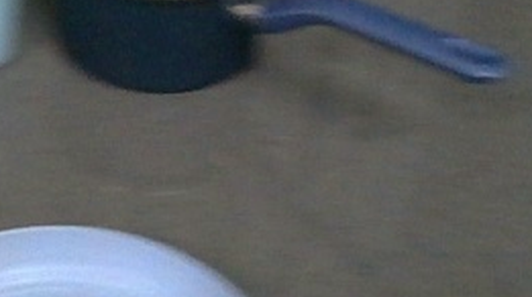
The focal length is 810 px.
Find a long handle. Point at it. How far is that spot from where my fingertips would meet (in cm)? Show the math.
Where the fingertips would meet: pixel (217, 295), depth ≈ 10.0 cm
Long handle: pixel (282, 13), depth ≈ 52.2 cm
Forward = object depth - fingertip depth = 52.2 - 10.0 = 42.2 cm
Right of the fingertips ≈ 7.5 cm
Down from the fingertips ≈ -8.7 cm
Total distance = √(forward² + right² + down²) = √(42.2² + 7.5² + (-8.7)²) = 43.7 cm
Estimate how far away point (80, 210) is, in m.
0.491
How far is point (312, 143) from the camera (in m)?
0.552
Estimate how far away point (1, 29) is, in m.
0.576
